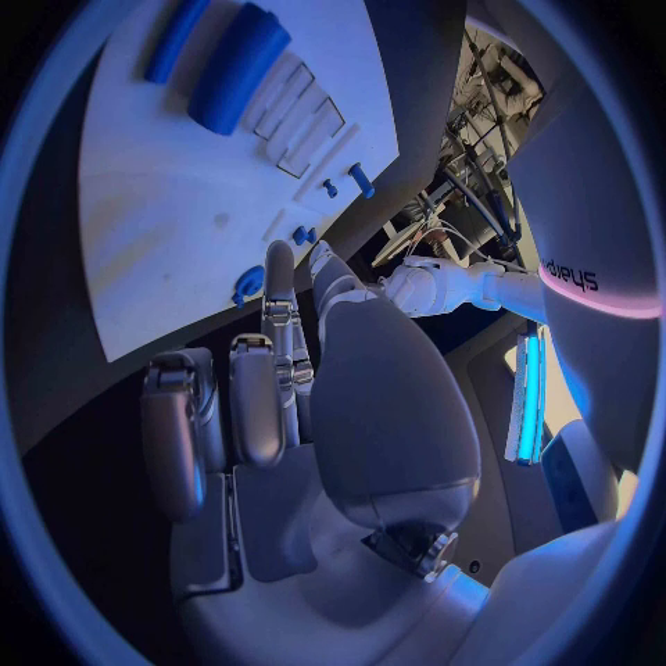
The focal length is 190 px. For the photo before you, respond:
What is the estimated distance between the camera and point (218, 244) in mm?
191

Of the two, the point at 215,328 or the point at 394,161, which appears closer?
the point at 394,161

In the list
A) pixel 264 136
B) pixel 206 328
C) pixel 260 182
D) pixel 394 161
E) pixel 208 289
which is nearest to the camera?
pixel 264 136

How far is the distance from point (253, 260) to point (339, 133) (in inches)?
7.67

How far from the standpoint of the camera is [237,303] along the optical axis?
0.325 m

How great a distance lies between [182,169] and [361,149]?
21.8 cm

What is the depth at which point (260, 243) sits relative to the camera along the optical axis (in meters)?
0.255

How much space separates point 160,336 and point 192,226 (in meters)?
0.188

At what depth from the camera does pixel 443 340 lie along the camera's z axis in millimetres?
2797

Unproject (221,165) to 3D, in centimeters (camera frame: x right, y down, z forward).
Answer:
(-8.7, -10.9, 11.6)

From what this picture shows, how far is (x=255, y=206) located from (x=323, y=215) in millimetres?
153

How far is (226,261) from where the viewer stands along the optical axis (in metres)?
0.229

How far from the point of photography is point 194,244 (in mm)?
161

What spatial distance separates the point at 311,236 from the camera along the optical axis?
31.3cm

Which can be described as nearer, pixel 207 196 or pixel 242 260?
pixel 207 196

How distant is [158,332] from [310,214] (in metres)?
0.282

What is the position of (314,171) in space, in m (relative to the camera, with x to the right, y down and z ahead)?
(-0.016, -0.158, 0.197)

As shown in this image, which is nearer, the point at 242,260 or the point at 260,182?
the point at 260,182

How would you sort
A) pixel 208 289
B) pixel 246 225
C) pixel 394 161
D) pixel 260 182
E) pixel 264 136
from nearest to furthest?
pixel 264 136
pixel 260 182
pixel 246 225
pixel 208 289
pixel 394 161

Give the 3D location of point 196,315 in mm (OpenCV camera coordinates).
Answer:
(-226, -22, 275)

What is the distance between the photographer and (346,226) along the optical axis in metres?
0.448

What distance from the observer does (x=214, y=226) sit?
0.538 ft

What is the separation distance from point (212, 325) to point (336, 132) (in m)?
0.378
